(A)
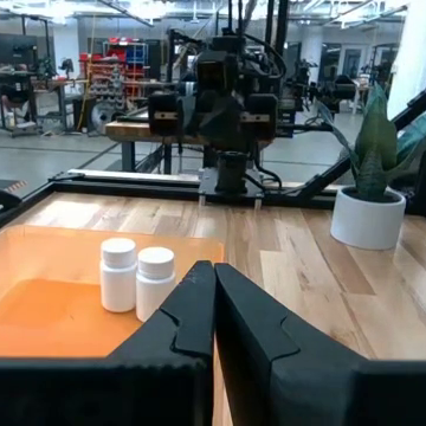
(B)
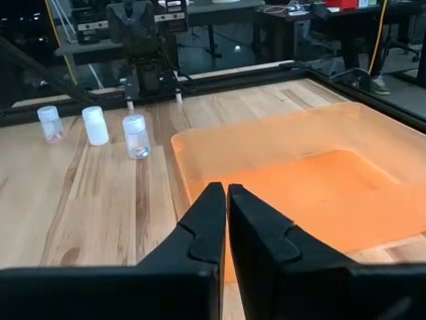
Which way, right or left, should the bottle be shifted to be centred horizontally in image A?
Right.

